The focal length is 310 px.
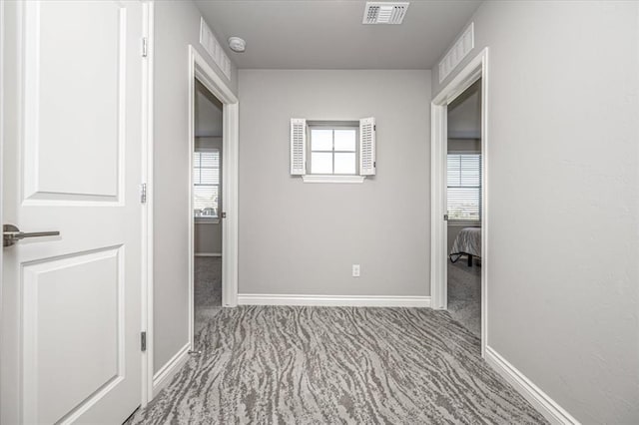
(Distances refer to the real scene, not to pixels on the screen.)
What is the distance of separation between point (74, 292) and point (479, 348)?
2515 mm

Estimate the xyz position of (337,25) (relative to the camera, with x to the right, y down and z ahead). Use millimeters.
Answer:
(148, -1496, 2449)

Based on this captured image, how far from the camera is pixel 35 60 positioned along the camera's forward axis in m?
1.02

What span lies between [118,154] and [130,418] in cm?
128

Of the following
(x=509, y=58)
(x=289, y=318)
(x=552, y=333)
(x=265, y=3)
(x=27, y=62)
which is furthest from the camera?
(x=289, y=318)

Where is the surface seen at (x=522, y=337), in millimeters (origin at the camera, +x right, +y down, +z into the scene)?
(1154, 712, 1741)

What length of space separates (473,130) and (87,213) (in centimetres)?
654

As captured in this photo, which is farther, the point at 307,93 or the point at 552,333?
the point at 307,93

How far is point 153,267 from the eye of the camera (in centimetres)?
166

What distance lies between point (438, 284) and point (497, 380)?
1.37 m

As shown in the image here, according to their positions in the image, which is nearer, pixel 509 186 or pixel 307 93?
pixel 509 186

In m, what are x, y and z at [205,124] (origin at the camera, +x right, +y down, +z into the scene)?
(-2.17, -1.68, 5.82)

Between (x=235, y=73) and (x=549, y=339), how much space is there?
3.35m

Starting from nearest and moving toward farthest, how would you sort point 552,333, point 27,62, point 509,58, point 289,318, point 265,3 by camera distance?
point 27,62 < point 552,333 < point 509,58 < point 265,3 < point 289,318

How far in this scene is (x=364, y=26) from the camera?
8.08ft

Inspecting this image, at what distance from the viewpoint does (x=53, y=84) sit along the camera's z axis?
1.08m

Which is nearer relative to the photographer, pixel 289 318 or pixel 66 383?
pixel 66 383

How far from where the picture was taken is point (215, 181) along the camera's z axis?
652cm

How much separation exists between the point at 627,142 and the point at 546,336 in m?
0.98

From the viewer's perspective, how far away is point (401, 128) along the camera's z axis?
3271mm

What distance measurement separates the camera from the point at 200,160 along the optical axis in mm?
6543

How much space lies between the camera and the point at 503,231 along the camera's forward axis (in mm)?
1933

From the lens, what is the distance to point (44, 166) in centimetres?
106
